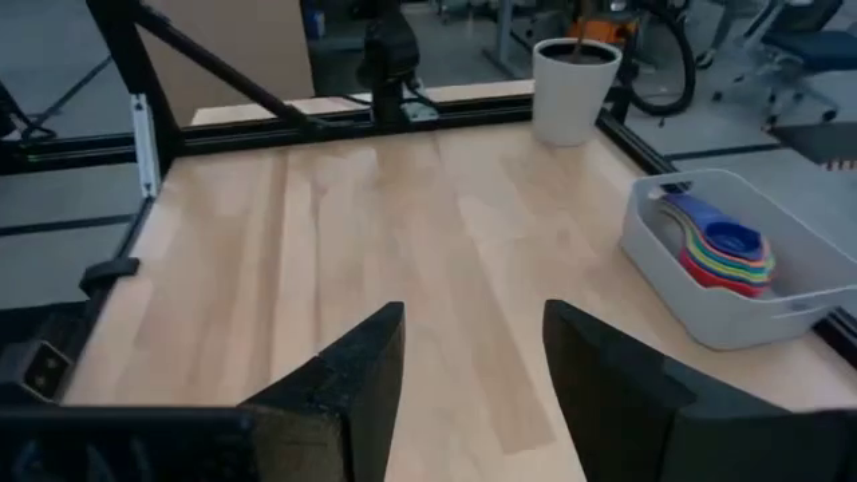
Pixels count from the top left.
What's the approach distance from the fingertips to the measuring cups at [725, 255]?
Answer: About 29.2 centimetres along the axis.
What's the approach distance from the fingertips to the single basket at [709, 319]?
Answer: About 25.7 centimetres along the axis.
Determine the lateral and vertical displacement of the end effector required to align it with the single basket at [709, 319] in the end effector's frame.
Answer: Move the gripper 25.1 centimetres right and 15.2 centimetres down.
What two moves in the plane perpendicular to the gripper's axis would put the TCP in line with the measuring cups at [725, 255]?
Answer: Move 27.6 centimetres right and 10.1 centimetres down.
